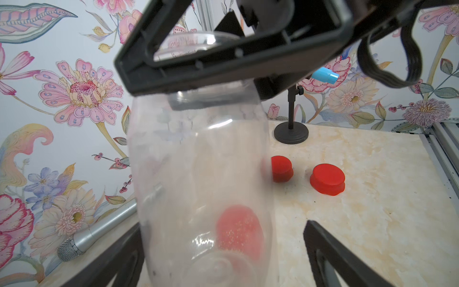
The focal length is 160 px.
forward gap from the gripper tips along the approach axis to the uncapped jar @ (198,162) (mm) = 9
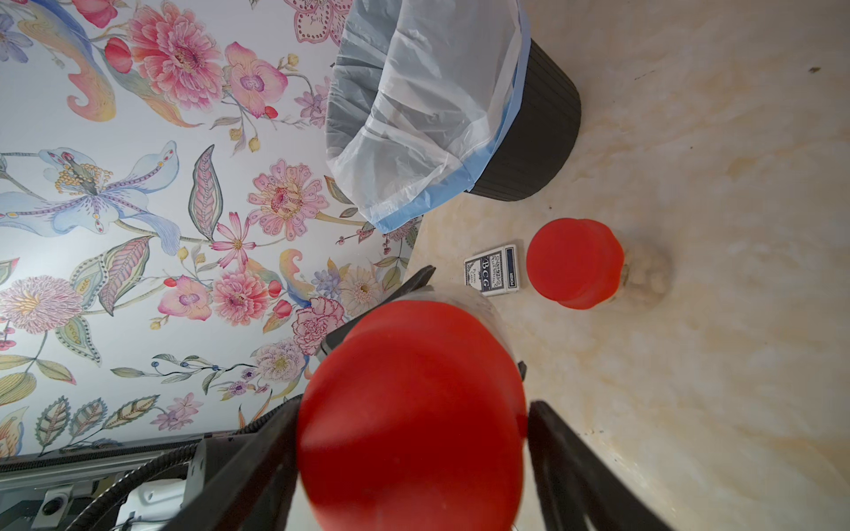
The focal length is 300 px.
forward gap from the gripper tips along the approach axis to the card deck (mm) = 333
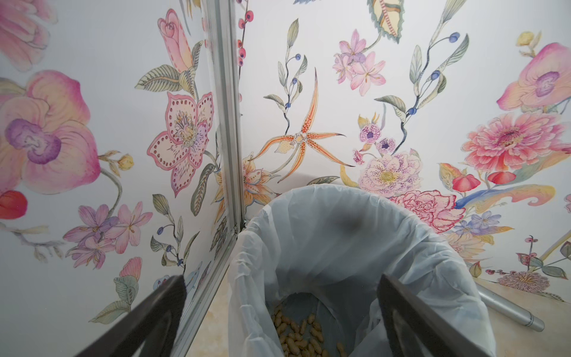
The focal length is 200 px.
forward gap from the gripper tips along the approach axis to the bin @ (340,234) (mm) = 181
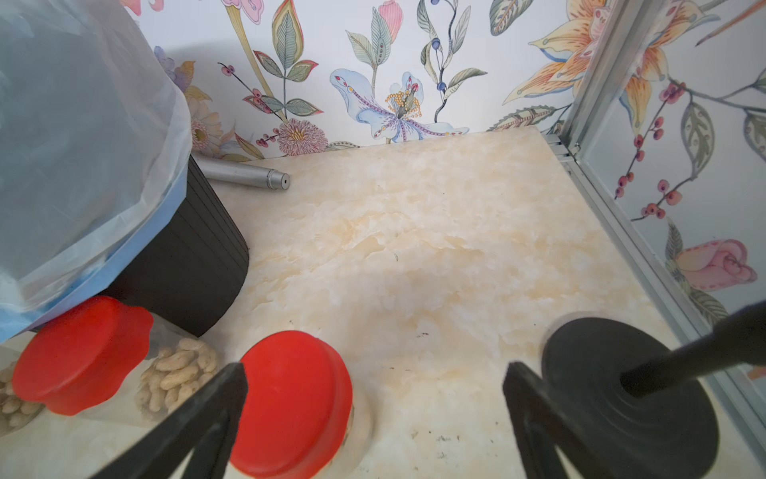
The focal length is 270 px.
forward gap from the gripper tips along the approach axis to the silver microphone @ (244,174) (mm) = 374
